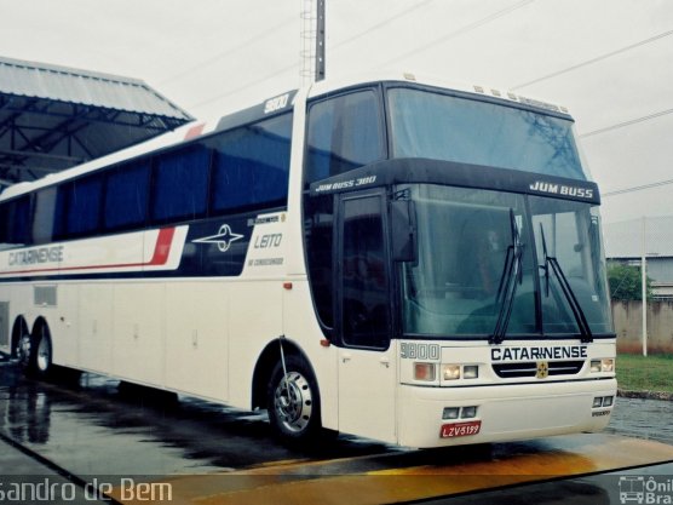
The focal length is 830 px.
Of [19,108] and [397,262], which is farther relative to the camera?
[19,108]

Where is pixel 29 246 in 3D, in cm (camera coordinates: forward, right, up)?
(1635, -611, 12)

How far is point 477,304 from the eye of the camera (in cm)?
734

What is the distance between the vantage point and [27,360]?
52.9 ft

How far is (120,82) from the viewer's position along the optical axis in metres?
23.8

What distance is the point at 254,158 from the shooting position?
9.55 meters

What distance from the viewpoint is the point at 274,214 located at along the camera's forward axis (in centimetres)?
904

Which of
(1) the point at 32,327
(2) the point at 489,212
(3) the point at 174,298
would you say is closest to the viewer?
(2) the point at 489,212

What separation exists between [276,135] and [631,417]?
21.2 ft

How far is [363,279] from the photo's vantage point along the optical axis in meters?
7.69

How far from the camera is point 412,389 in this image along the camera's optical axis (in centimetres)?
708

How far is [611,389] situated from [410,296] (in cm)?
240

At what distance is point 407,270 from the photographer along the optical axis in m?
7.21

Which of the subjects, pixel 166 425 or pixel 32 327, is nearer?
pixel 166 425

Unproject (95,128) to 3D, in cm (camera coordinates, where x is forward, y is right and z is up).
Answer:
(2517, -740, 378)

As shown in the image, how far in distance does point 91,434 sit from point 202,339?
1.75 metres

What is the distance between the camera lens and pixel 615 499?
672 centimetres

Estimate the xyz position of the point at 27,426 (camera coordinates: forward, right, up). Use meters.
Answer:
(9.91, -3.74, -2.11)

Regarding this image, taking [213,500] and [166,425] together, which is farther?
[166,425]

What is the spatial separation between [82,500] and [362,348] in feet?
9.02

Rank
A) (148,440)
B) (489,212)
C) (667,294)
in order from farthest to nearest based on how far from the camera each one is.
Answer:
(667,294) > (148,440) > (489,212)

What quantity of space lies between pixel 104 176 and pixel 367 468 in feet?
25.2

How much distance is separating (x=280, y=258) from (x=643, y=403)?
23.6ft
